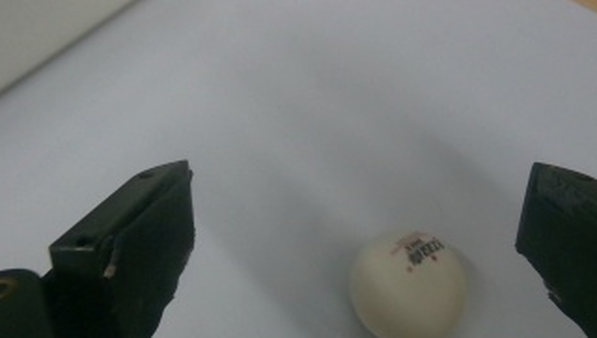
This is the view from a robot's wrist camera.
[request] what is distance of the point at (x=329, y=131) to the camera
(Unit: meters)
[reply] 0.195 m
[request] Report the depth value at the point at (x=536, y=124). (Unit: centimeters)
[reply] 18.6 cm
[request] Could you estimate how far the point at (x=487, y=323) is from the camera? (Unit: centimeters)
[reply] 15.4 cm
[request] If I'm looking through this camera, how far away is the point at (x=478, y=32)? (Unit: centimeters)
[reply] 21.1 cm
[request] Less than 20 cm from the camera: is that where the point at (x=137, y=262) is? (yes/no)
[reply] yes
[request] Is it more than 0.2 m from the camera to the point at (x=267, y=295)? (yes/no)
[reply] no
